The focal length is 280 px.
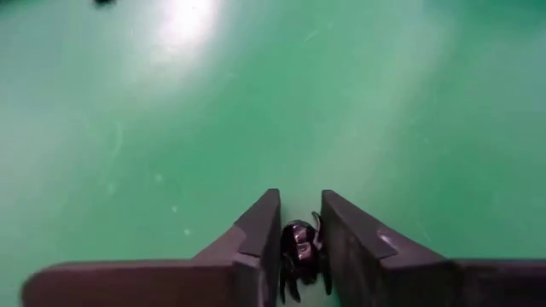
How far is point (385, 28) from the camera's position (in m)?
0.157

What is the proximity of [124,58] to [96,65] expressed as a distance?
0.050 feet

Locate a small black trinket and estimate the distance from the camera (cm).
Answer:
(300,251), 10.1 cm

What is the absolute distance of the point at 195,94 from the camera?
0.453 feet

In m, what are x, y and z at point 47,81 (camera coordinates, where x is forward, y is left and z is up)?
(0.149, 0.125, 0.041)

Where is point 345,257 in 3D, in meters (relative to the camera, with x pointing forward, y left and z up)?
(0.077, -0.020, -0.028)

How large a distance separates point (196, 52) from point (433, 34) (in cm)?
13.3

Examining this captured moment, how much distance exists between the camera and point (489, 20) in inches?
6.10

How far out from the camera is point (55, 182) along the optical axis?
0.376 ft

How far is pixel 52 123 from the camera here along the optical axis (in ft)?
0.435

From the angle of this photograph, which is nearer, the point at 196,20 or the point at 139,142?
the point at 139,142

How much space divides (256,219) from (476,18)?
0.569ft

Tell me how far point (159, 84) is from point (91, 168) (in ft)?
0.173

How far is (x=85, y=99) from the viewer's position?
14.0 centimetres

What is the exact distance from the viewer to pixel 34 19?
7.07 inches

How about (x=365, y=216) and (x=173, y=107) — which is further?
(x=173, y=107)

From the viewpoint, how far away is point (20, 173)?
0.118m

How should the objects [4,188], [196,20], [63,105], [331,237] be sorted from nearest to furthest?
[331,237], [4,188], [63,105], [196,20]

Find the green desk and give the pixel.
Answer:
(257,102)
